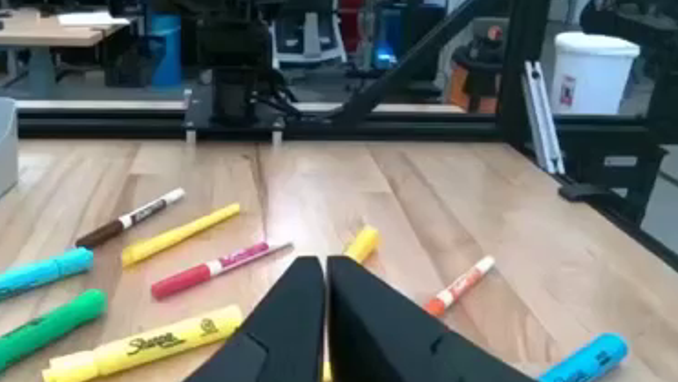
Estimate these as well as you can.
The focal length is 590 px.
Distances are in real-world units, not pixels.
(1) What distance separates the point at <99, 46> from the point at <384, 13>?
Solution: 232 centimetres.
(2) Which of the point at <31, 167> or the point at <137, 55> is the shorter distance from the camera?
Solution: The point at <31, 167>.
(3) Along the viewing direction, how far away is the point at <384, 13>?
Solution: 388 centimetres.
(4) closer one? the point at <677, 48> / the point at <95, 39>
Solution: The point at <677, 48>.
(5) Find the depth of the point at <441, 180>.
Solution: 67 centimetres.
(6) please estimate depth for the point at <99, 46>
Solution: 195 centimetres.
